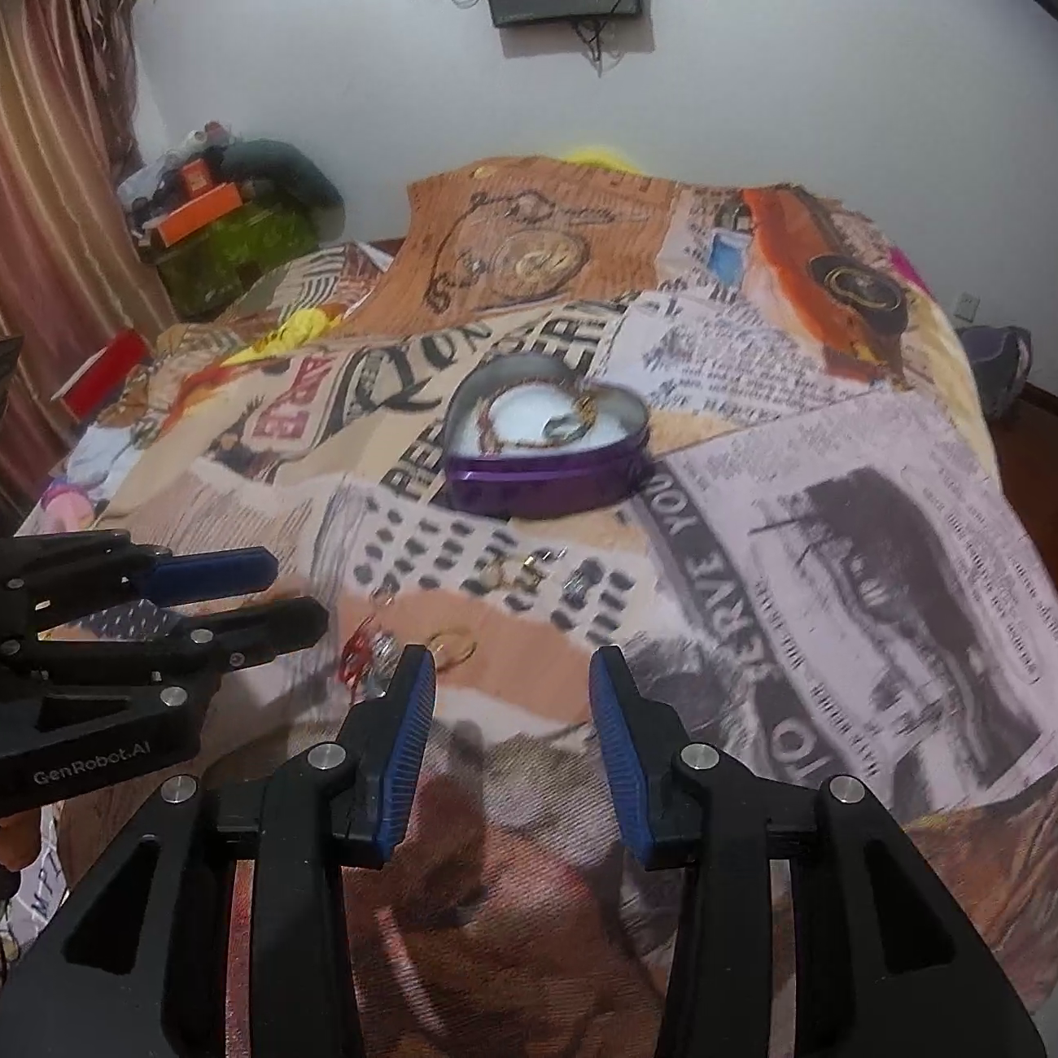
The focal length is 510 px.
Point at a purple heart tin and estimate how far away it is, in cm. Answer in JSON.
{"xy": [551, 483], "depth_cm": 21.8}
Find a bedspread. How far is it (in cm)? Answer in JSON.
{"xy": [822, 574], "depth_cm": 18.1}
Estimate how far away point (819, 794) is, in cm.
6.4
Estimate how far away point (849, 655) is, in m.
0.154
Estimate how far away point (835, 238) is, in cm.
49.7
